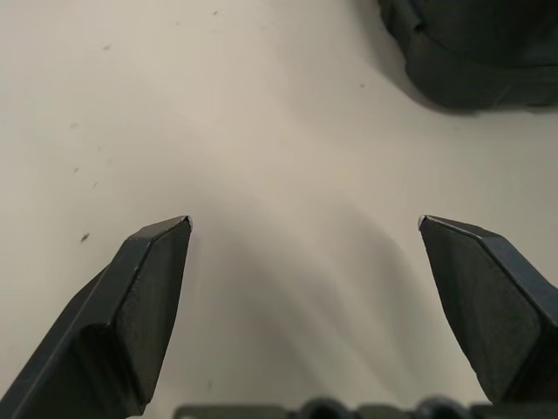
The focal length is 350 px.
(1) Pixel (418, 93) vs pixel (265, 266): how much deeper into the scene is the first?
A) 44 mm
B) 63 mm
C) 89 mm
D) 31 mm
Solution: A
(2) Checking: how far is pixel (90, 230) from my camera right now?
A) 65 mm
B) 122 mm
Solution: B
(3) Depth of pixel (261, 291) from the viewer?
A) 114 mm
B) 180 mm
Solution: A
